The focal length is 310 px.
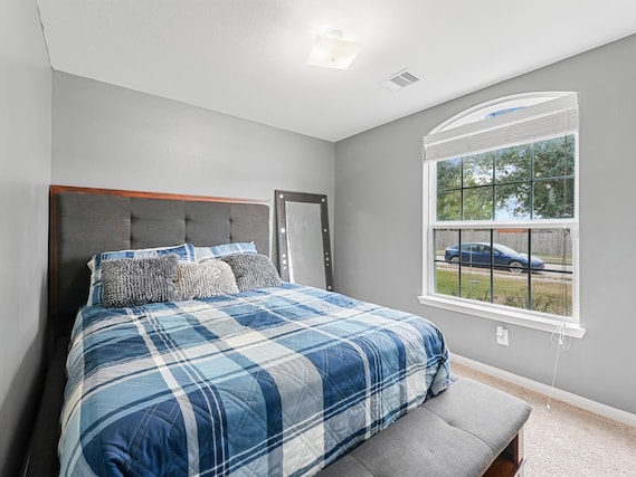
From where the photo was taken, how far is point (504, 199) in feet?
8.42

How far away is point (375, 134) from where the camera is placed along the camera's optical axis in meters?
3.57

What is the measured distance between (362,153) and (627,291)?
2.65m

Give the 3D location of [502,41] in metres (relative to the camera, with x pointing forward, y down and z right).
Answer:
(1.97, -1.26, 1.18)

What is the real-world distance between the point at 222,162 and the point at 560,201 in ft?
9.71

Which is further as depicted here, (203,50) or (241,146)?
(241,146)

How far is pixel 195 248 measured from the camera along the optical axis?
8.85 feet

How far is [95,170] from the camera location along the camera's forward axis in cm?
252

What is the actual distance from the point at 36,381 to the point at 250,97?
2.59 metres

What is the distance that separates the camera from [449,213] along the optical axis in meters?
2.96

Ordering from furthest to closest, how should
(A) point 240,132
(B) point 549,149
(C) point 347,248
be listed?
(C) point 347,248
(A) point 240,132
(B) point 549,149

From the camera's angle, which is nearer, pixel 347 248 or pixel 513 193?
pixel 513 193

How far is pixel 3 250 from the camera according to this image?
47.8 inches

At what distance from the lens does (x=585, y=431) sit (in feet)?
6.01

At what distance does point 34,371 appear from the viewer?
6.02ft

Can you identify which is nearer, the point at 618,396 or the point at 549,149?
the point at 618,396

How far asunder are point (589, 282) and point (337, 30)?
233 cm

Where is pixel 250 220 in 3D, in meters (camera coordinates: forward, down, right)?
(3.25, -0.19, -0.71)

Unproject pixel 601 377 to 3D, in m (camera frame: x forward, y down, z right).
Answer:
(2.01, 0.91, 1.86)

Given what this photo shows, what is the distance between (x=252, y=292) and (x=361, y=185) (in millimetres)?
1980

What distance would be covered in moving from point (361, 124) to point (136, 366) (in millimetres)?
3168

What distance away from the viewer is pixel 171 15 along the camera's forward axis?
5.80ft

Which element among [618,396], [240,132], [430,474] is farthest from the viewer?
[240,132]
